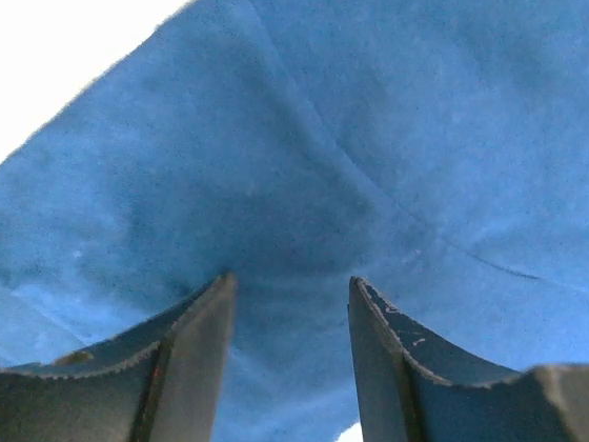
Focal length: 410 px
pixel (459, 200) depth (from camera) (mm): 158
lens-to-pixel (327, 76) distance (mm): 133
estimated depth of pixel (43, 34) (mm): 115
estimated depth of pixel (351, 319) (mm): 140
